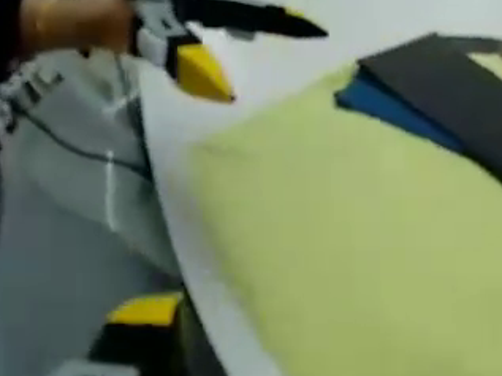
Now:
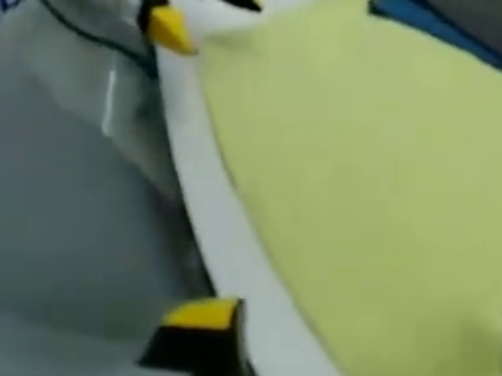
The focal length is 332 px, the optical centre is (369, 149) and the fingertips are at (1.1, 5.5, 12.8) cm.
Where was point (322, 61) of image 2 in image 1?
[293, 165]
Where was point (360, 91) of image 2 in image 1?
[328, 195]
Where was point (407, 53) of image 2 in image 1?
[370, 147]
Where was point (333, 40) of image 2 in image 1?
[302, 140]
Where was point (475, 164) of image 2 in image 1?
[433, 255]
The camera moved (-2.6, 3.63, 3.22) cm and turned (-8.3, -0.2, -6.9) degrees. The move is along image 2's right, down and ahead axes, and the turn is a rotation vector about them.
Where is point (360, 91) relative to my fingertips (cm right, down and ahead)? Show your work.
Match in image 1: (328, 195)
Lens distortion: small
With the camera's turn undone = (328, 195) rotated by (8.3, 0.2, 6.9) degrees = (327, 142)
Shift in y = 142 − 91 = 51 px
Pixels from centre = 142 − 149 = -7 px
Depth = (focal length × move down − pixels from centre × move ahead) / shift = (332 × 3.63 − (-7) × 3.22) / 51 = (1205.16 − (-22.54)) / 51 = 1227.7 / 51 = 24.1 cm
Right of the camera = (x − centre x) × depth / focal length = (360 − 369) × 24.1 / 332 = -0.7 cm
Down from the camera = (y − centre y) × depth / focal length = (91 − 149) × 24.1 / 332 = -4.2 cm
From the fingertips = (right, down, depth) − fingertips = (-0.7, -4.2, 24.1) − (1.1, 5.5, 12.8) = (-1.8, -9.7, 11.3) cm
Between the fingers? no
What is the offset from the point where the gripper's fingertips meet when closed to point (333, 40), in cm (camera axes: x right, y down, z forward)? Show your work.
Match in image 1: (302, 140)
Lens distortion: too large to triangulate
Estimated depth ≈ 29.0 cm
Right of the camera ≈ -3.3 cm
Down from the camera ≈ -10.0 cm
From the fingertips = (right, down, depth) − fingertips = (-3.3, -10.0, 29.0) − (1.1, 5.5, 12.8) = (-4.4, -15.5, 16.2) cm
Between the fingers? no
